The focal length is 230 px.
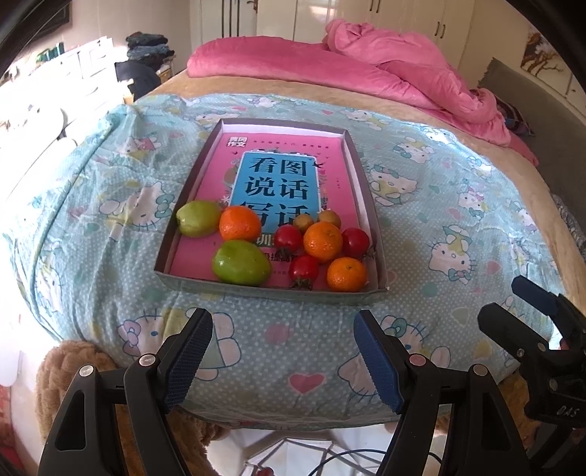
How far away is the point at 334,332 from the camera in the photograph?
0.682 ft

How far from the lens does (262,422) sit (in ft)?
0.561

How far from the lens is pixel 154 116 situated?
39.8 centimetres

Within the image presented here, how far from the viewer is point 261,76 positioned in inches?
25.30

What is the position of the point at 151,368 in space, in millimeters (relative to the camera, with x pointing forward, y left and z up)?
(62, 50, -46)

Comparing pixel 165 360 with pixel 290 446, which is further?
pixel 290 446

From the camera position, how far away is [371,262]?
0.792ft

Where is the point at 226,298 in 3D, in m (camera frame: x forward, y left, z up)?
(0.216, 0.065, -0.059)

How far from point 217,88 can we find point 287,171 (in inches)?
18.23

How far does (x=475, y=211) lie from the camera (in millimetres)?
355

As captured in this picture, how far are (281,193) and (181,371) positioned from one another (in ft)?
0.830

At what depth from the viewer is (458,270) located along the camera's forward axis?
0.271 meters

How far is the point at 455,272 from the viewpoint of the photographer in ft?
0.882

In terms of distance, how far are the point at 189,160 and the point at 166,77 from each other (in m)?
1.750

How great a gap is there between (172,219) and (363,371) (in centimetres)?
24.9

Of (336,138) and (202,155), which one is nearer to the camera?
(202,155)

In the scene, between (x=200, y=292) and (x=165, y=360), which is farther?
(x=200, y=292)

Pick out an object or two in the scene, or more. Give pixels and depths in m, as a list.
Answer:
- shallow grey cardboard tray (267, 289): 0.190 m
- bunched pink duvet (366, 64): 0.674 m
